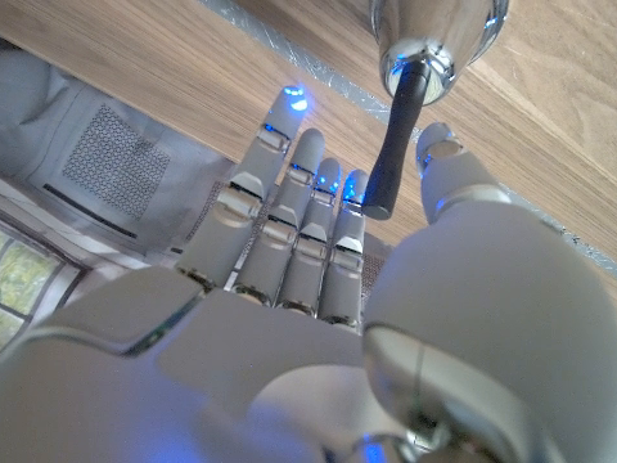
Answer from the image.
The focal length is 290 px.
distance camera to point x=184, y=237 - 42 centimetres
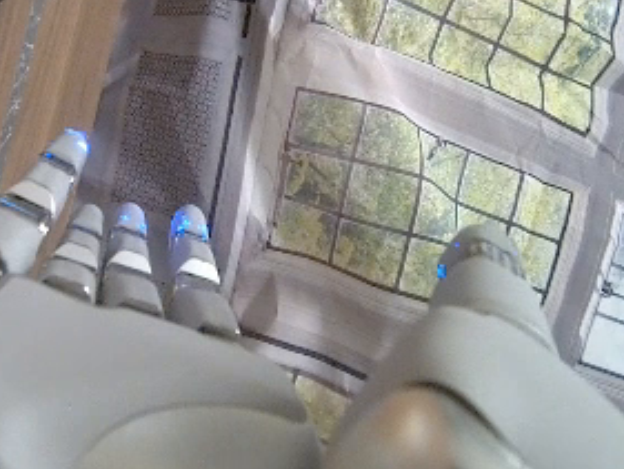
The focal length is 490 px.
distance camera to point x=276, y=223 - 55 centimetres
